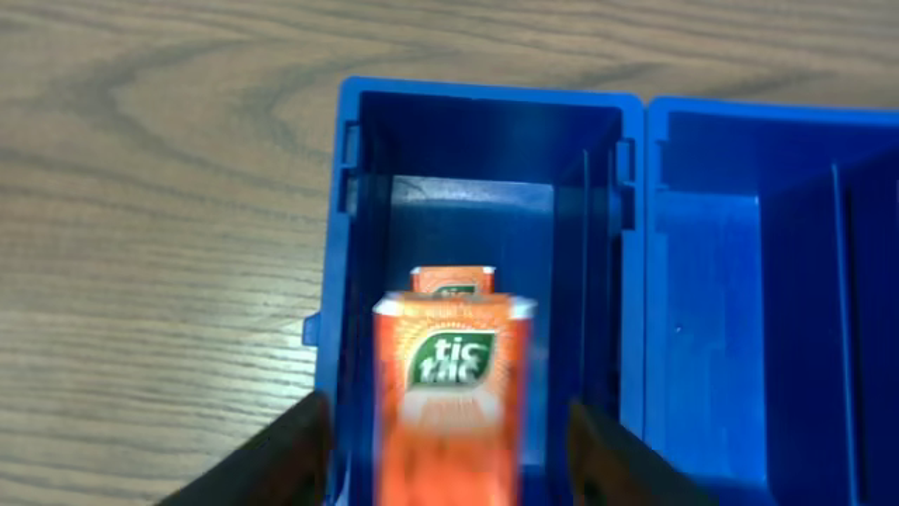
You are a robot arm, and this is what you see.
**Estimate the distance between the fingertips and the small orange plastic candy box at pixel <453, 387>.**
16 mm

